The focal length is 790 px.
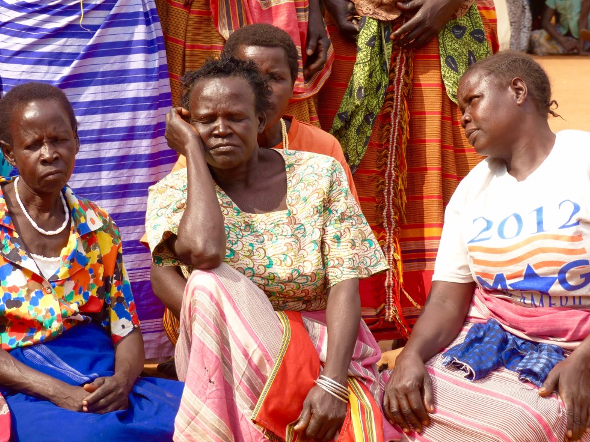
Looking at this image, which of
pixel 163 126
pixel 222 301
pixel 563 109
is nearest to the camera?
pixel 222 301

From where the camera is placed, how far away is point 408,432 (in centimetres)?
268

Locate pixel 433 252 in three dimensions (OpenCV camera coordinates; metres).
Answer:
(0.77, 0.17, 4.38)

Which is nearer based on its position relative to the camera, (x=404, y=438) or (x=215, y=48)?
(x=404, y=438)

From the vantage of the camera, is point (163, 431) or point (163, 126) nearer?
point (163, 431)

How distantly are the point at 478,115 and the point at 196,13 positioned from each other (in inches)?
67.9

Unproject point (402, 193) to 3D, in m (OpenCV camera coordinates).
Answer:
(0.59, -0.15, 4.31)

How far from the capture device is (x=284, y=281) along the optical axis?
283 cm

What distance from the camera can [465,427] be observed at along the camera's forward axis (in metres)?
2.57

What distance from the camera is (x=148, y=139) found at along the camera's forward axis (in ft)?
12.8

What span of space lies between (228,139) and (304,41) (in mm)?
1443

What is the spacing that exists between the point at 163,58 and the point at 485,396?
228 centimetres

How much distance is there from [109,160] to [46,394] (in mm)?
1560

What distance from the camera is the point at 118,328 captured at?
2929 mm

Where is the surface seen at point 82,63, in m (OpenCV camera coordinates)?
(-1.02, -0.75, 3.79)

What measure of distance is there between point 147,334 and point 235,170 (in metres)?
1.27

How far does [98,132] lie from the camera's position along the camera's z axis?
3.85 meters

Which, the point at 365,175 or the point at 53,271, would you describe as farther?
the point at 365,175

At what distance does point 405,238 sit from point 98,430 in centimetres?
239

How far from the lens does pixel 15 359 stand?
2.61 m

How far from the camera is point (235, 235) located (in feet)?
9.41

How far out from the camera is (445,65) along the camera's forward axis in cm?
427

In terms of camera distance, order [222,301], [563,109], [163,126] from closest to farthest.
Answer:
[222,301], [163,126], [563,109]
